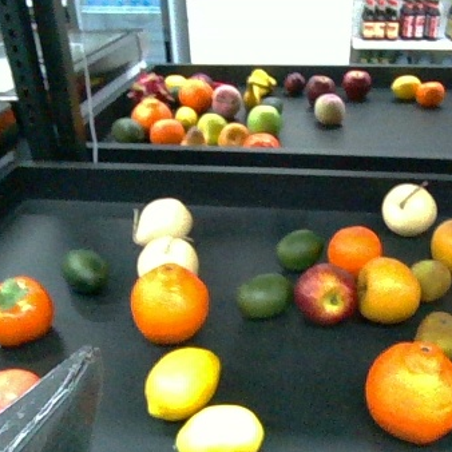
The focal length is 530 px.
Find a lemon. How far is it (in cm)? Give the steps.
Pixel: (181, 385)
Edges: (145, 383), (217, 383)
Span in pixels = 217 - 145 = 72 px
True span ≈ 8.2 cm
Depth = focal length · true span / span in pixels = 530 · 8.2 / 72 = 60.4 cm
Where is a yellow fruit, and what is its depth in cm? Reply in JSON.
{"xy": [403, 87], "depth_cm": 167.2}
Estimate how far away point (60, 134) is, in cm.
112.5
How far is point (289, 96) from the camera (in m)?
1.759
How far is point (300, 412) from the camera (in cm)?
62.0
